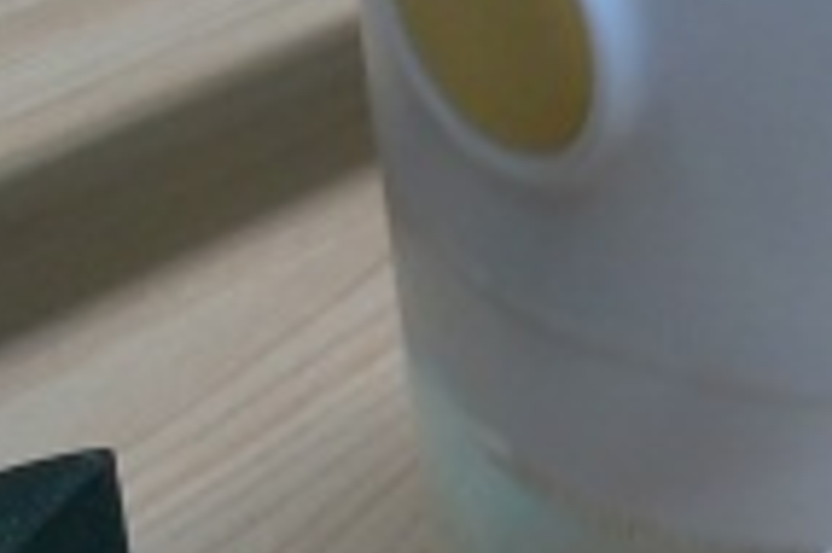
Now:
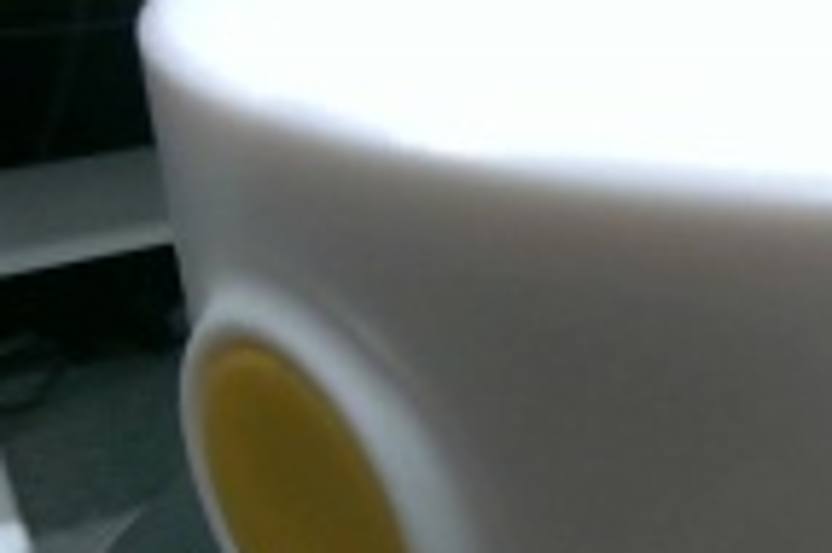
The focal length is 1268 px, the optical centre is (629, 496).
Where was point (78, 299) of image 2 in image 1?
out of view
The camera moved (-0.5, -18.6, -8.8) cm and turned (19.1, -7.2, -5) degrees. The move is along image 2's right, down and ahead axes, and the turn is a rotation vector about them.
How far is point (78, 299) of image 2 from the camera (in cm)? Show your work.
Match in image 1: out of view, so can't triangulate
Estimated depth ≈ 189.4 cm
